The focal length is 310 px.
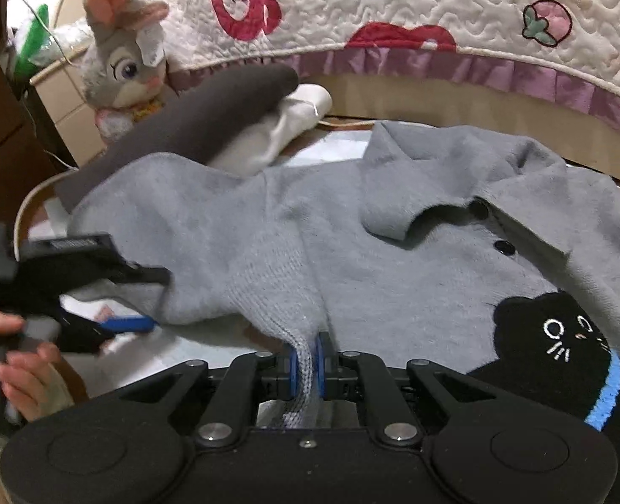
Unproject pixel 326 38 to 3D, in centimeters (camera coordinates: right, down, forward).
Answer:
(2.7, -37.5, 46.0)

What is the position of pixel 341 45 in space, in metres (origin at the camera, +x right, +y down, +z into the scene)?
(0.053, -0.355, 0.455)

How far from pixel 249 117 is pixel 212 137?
0.220 feet

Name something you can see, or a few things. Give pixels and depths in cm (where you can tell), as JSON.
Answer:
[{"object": "white cloth", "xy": [285, 125], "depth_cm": 43.2}, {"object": "grey knit sweater", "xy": [395, 268]}, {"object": "dark grey roll", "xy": [209, 112], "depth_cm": 35.0}, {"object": "stuffed grey rabbit", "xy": [125, 66]}]

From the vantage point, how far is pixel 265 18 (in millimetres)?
469

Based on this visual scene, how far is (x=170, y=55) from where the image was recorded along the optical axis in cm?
57.6

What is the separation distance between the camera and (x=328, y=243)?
284 millimetres

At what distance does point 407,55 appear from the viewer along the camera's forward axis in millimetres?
398

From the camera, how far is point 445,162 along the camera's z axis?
0.318 m

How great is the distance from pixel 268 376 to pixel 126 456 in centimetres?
5.4

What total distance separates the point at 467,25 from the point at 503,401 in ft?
1.485

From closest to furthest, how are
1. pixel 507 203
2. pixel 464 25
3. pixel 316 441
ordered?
pixel 316 441
pixel 507 203
pixel 464 25

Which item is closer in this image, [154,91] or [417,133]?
[417,133]

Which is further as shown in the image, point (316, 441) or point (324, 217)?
point (324, 217)

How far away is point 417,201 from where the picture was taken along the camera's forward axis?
267mm

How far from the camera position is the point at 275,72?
40.3 centimetres

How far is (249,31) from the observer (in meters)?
0.504

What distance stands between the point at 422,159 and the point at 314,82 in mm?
324
